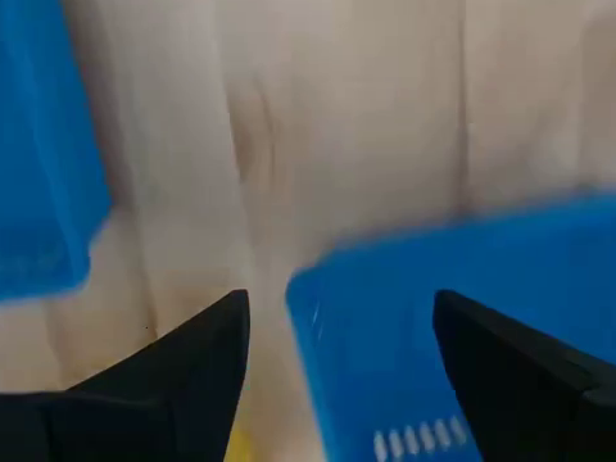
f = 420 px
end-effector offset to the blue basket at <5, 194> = 130 mm to the left, 13 mm up, 63 mm forward
